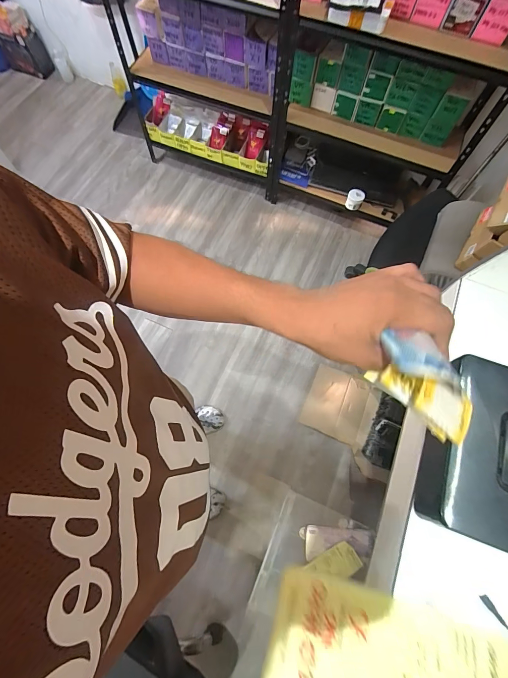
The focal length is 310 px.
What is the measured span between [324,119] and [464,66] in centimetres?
49.7

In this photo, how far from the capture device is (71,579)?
16.5cm

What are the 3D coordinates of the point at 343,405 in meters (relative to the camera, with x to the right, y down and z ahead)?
(0.387, 0.288, 1.371)

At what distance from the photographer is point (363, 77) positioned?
1171mm

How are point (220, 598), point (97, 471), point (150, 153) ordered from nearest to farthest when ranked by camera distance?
point (97, 471) < point (220, 598) < point (150, 153)

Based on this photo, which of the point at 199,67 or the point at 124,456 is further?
the point at 199,67

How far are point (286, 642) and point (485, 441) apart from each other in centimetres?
52.9

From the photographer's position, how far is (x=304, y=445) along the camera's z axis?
4.358 feet

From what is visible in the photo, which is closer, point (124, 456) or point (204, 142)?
point (124, 456)

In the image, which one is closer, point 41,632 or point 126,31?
point 41,632

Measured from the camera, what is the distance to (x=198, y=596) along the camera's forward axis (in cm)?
108.1

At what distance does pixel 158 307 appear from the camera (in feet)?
1.131

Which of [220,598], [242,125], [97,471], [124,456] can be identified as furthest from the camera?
[242,125]

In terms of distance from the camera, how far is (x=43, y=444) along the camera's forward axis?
0.532 feet

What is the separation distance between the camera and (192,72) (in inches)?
54.84

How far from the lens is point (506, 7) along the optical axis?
36.97 inches

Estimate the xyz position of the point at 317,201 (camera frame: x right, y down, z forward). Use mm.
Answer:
(346, -755, 1719)

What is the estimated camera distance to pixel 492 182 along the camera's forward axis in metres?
1.460

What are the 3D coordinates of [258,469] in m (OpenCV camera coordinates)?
(0.017, 0.533, 1.293)

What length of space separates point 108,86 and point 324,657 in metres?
2.729

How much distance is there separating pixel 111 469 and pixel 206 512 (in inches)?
8.39

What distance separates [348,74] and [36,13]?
196.6 cm

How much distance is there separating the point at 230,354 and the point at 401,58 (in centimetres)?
126.3
